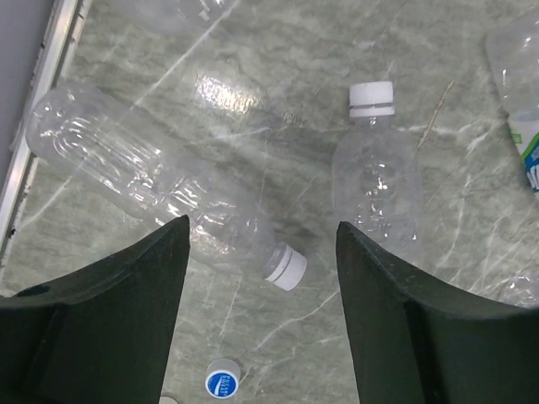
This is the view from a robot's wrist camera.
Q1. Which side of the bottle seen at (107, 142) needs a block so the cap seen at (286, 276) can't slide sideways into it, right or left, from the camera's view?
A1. Right.

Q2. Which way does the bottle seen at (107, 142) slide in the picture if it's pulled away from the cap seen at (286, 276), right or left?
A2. Left.

